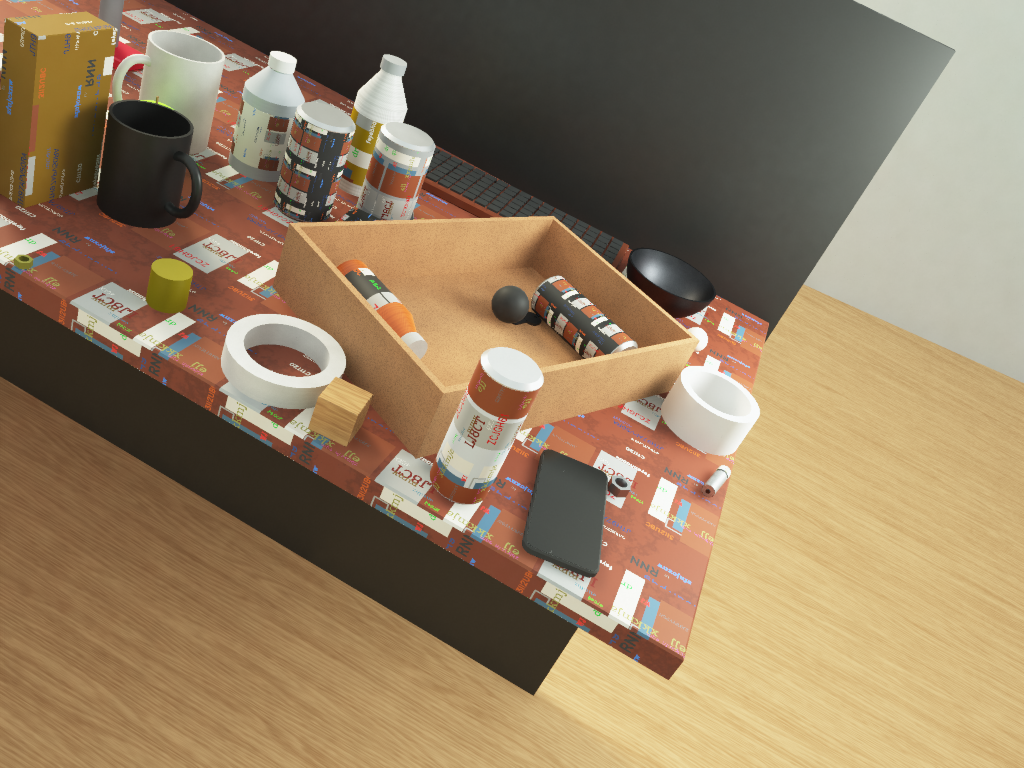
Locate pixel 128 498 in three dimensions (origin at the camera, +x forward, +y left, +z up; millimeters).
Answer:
(1827, 788, -235)

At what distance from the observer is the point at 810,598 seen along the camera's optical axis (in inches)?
95.39

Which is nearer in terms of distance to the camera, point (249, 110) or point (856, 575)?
point (249, 110)

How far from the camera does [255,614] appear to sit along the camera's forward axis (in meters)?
1.723

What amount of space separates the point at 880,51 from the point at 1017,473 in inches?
119.08

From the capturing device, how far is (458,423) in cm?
71.3

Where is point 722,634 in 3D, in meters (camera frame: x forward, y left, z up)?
(2.177, -0.515, -0.613)

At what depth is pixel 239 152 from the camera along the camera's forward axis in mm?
1050

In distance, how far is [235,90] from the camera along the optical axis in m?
1.249

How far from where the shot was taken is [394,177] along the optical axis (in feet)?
3.355

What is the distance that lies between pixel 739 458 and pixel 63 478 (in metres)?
1.953

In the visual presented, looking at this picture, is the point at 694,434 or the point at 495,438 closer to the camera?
the point at 495,438

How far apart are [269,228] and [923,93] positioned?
2.697 feet

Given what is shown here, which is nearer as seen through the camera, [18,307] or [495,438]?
[495,438]

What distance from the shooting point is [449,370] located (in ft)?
2.935

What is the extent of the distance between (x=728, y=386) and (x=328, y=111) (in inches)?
21.43

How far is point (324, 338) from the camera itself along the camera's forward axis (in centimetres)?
82.1

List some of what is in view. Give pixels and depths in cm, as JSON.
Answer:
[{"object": "box", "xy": [53, 104], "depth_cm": 81.0}, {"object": "bottle", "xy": [266, 119], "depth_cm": 102.2}]
